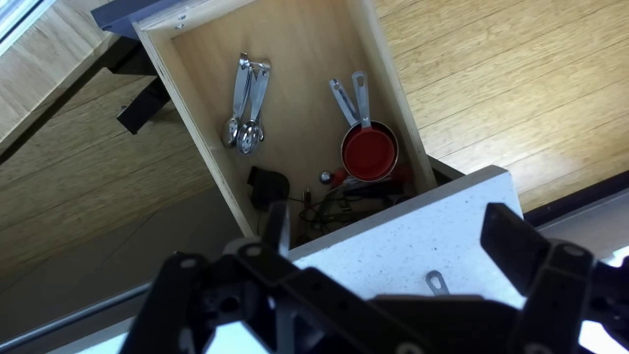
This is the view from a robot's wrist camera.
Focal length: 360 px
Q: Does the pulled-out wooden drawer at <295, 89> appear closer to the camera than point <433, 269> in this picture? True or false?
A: False.
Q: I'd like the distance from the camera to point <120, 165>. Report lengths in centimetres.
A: 138.4 centimetres.
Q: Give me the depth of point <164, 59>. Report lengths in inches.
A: 17.5 inches.
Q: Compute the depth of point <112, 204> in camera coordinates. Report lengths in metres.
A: 1.423 metres.
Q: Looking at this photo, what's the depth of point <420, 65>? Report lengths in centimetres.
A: 142.0 centimetres.
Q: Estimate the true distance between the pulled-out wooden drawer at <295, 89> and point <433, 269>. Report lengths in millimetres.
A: 320 millimetres.
